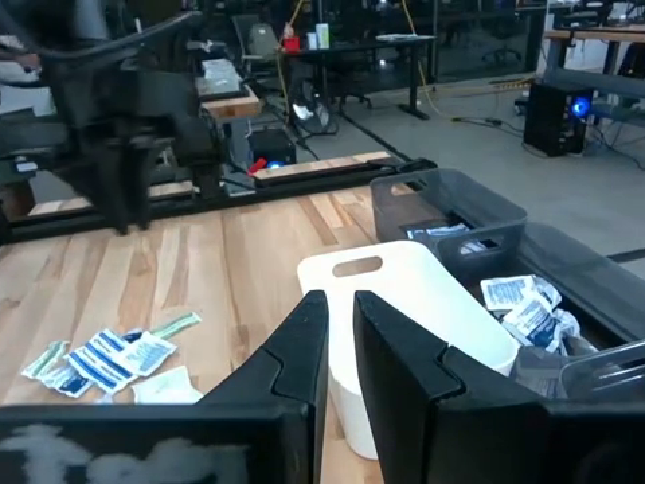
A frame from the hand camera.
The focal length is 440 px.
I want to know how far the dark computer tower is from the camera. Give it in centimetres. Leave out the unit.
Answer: 300.1
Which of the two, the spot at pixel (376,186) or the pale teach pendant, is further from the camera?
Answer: pale teach pendant not visible
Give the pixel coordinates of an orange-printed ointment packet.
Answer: not in frame
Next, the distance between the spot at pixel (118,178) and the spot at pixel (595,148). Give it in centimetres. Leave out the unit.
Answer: 361.6
